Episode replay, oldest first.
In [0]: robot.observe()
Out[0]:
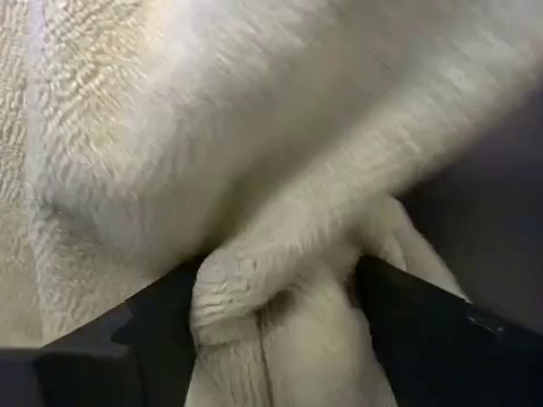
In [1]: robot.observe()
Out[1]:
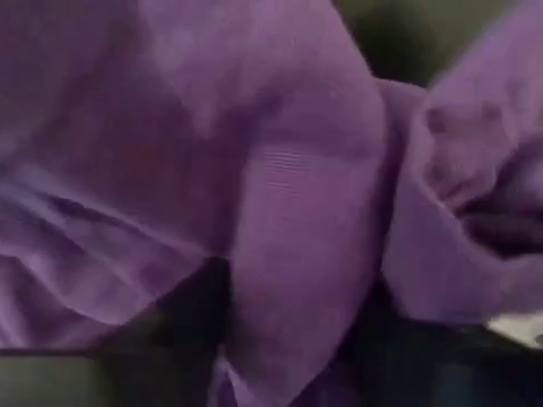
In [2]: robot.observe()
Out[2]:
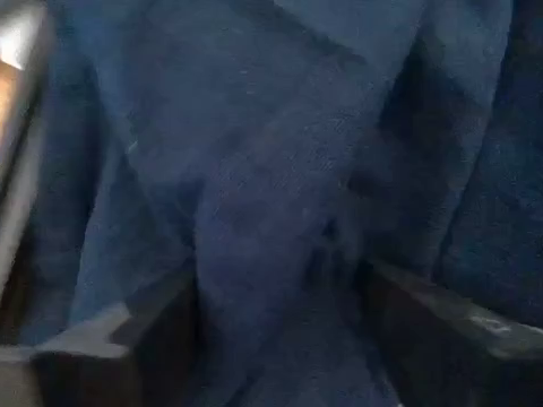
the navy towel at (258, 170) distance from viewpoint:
3.4 in
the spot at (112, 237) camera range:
4.1 in
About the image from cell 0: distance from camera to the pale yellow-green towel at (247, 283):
3.5 in
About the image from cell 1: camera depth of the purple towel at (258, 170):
3.3 in
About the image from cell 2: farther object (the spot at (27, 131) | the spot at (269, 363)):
the spot at (27, 131)
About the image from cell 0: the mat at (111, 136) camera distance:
3.5 in
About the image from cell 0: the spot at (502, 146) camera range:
4.5 in
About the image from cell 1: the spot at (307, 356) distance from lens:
3.4 in
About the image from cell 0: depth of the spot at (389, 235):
4.2 in
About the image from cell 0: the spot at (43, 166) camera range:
3.5 in
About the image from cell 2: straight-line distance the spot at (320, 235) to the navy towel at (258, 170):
0.9 in
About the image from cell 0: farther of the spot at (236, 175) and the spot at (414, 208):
the spot at (414, 208)
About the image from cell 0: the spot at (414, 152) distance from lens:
3.6 in
